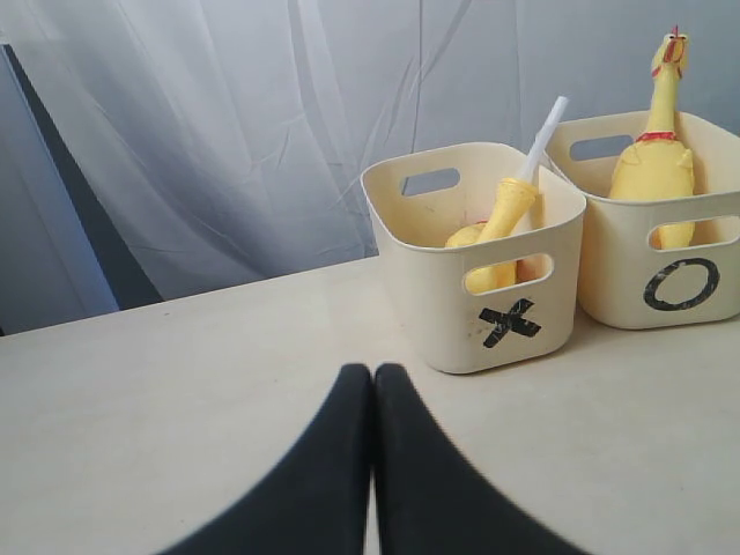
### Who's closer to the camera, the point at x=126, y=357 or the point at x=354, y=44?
the point at x=126, y=357

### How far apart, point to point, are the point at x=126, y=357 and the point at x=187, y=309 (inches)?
around 4.0 in

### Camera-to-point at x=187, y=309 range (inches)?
around 28.9 in

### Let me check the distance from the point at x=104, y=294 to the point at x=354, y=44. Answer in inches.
around 25.8 in

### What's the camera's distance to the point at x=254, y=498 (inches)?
around 2.7 in

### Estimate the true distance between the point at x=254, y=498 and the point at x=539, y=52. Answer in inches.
around 34.3 in

